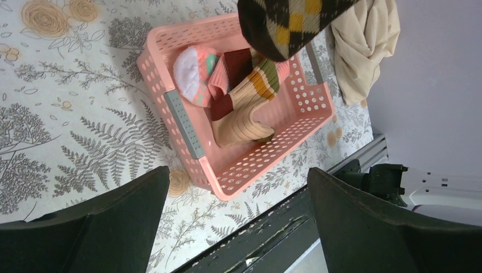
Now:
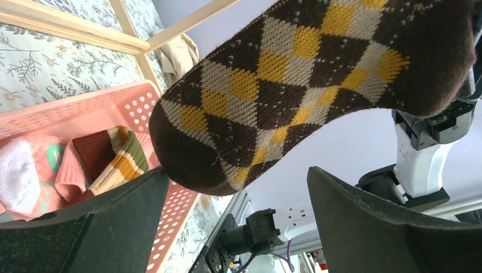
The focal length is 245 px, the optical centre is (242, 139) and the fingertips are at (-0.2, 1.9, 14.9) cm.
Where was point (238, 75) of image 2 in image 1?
out of view
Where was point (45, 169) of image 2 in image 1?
[204, 72]
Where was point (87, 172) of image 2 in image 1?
[230, 81]
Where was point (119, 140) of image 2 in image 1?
[258, 59]
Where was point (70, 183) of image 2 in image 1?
[217, 85]
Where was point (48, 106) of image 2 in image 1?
[210, 20]
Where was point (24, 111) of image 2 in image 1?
[194, 22]
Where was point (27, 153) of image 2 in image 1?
[195, 58]
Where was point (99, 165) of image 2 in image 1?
[239, 77]
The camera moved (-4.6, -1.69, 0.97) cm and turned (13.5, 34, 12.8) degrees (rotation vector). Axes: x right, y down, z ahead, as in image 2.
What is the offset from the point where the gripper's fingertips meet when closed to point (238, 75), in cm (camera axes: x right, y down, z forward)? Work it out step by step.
Match in image 1: out of view, so can't triangulate
Estimated depth ≈ 10.3 cm
Right of the camera = (x − centre x) × depth / focal length = (238 − 242) × 10.3 / 245 = -0.2 cm
Down from the camera = (y − centre y) × depth / focal length = (75 − 139) × 10.3 / 245 = -2.7 cm
From the fingertips = (right, down, depth) − fingertips = (-0.2, -2.7, 10.3) − (-0.2, 1.9, 14.9) = (0.0, -4.6, -4.6) cm
Between the fingers? no
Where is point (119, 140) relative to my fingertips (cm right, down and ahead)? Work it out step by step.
Match in image 1: (258, 59)
Lens distortion: small
Corrected for the turn = (258, 59) rotated by (-13.5, -34, -12.8) degrees = (88, 129)
Disparity in x = 88 − 119 = -31 px
Pixels from centre = 88 − 242 = -154 px
Depth = (focal length × move right − pixels from centre × move ahead) / disparity = (245 × (-4.6) − (-154) × 0.97) / (-31) = (-1127 − (-149.38)) / (-31) = -977.62 / (-31) = 31.5 cm
Right of the camera ≈ -15.9 cm
Down from the camera ≈ 0.2 cm
From the fingertips = (right, down, depth) − fingertips = (-15.9, 0.2, 31.5) − (-0.2, 1.9, 14.9) = (-15.7, -1.7, 16.6) cm
Between the fingers? no
